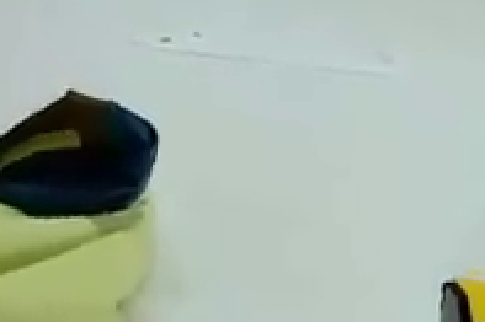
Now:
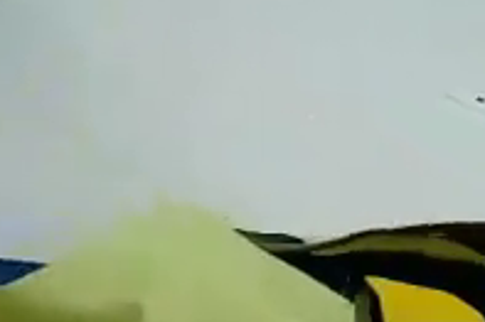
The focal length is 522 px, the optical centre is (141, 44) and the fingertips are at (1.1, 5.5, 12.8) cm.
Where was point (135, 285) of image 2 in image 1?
out of view
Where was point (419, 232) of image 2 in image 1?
[25, 132]
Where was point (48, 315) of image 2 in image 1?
out of view
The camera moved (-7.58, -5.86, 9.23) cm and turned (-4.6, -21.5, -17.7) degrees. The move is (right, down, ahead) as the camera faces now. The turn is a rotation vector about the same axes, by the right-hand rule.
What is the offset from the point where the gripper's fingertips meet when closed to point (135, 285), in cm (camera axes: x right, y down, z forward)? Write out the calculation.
Same point in image 1: out of view, so can't triangulate
Estimated depth ≈ 14.3 cm
Right of the camera ≈ -0.2 cm
Down from the camera ≈ 7.2 cm
From the fingertips = (right, down, depth) - fingertips = (-0.2, 7.2, 14.3) - (1.1, 5.5, 12.8) = (-1.3, 1.7, 1.5) cm
If I closed now, would that point be between the fingertips? no
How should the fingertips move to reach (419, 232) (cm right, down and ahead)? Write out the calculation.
Same point in image 1: (25, 132)
Lens distortion: too large to triangulate
Estimated depth ≈ 18.5 cm
Right of the camera ≈ 11.6 cm
Down from the camera ≈ 7.9 cm
From the fingertips = (right, down, depth) - fingertips = (11.6, 7.9, 18.5) - (1.1, 5.5, 12.8) = (10.5, 2.4, 5.7) cm
If I closed now, would that point be between the fingertips? no
